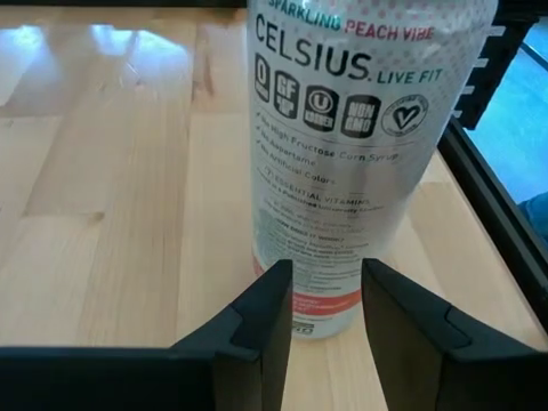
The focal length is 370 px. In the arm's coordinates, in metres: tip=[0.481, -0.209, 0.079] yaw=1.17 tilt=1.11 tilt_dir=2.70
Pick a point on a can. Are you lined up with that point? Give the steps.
Can: at (360, 63)
Where the gripper would land, going straight down: (298, 373)
Offset right in the image ≈ 0.000 m
Offset up in the image ≈ 0.014 m
Image right, in the arm's axes = (cos(yaw), sin(yaw)) = (cos(1.17), sin(1.17)) = (0.390, 0.921)
Image up, in the arm's axes = (-sin(yaw), cos(yaw)) = (-0.921, 0.390)
Move = offset right × image right + offset up × image up = 0.000 × (0.390, 0.921) + 0.014 × (-0.921, 0.390) = (-0.013, 0.005) m
Target = tip + move = (0.481, -0.209) + (-0.013, 0.005) = (0.468, -0.204) m
Length of the move = √((-0.013)² + 0.005²) = 0.014 m
Lined up (within 0.02 m)? 0.014 < 0.02, so yes
